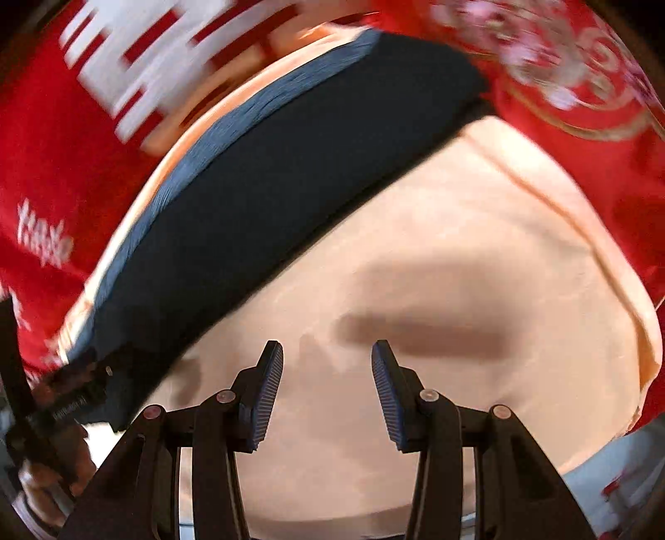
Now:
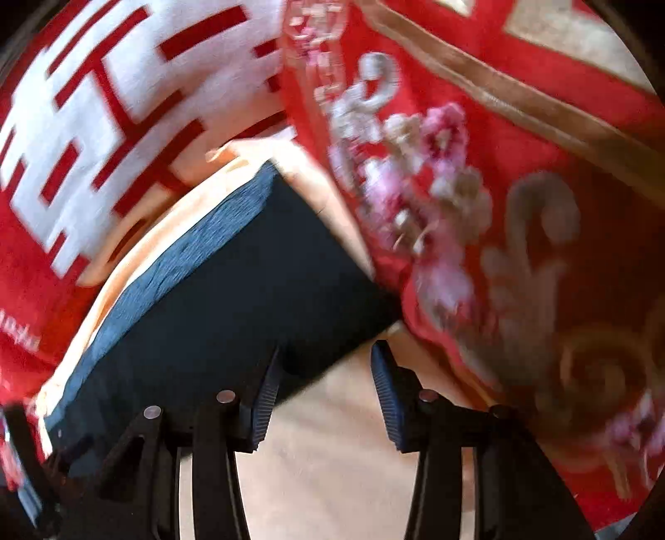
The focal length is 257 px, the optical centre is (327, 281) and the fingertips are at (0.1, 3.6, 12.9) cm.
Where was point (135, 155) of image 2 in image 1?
[240, 19]
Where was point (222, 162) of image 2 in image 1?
[313, 39]
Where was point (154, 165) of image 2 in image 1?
[256, 30]
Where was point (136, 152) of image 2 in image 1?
[242, 17]
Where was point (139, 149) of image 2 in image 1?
[246, 15]
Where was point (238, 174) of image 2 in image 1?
[332, 45]
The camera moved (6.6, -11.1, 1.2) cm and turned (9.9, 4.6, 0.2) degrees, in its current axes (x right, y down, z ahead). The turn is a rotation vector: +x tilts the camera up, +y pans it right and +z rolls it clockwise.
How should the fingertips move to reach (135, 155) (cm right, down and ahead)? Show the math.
Same point in image 1: (240, 19)
Lens distortion: too large to triangulate
Estimated depth ≈ 14.9 cm
Right of the camera ≈ -16.1 cm
Down from the camera ≈ -10.6 cm
Offset = (right, down, depth) - fingertips = (-16.1, -10.6, 14.9) - (0.1, 3.6, 12.9) = (-16.2, -14.2, 2.0) cm
Between the fingers? no
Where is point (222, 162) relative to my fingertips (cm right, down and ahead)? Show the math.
Same point in image 1: (313, 39)
Lens distortion: too large to triangulate
Estimated depth ≈ 20.7 cm
Right of the camera ≈ -9.9 cm
Down from the camera ≈ -11.2 cm
Offset = (right, down, depth) - fingertips = (-9.9, -11.2, 20.7) - (0.1, 3.6, 12.9) = (-10.0, -14.8, 7.8) cm
Between the fingers? no
